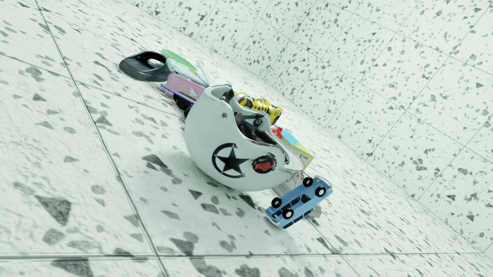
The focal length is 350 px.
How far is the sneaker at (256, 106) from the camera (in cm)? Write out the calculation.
Edge pixels: (237, 93), (278, 118)
True size across the view ≈ 16.9 cm
Apparent size = √((278 - 237)² + (118 - 93)²) = 48 px
Depth = focal length × true size / apparent size = 350 × 16.9 / 48 = 123.2 cm
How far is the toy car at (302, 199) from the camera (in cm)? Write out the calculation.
Edge pixels: (269, 220), (328, 181)
True size across the view ≈ 14.9 cm
Apparent size = √((328 - 269)² + (220 - 181)²) = 71 px
Depth = focal length × true size / apparent size = 350 × 14.9 / 71 = 73.5 cm
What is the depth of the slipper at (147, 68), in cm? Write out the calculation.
Edge pixels: (118, 65), (169, 68)
True size across the view ≈ 16.3 cm
Apparent size = √((169 - 118)² + (68 - 65)²) = 51 px
Depth = focal length × true size / apparent size = 350 × 16.3 / 51 = 111.9 cm
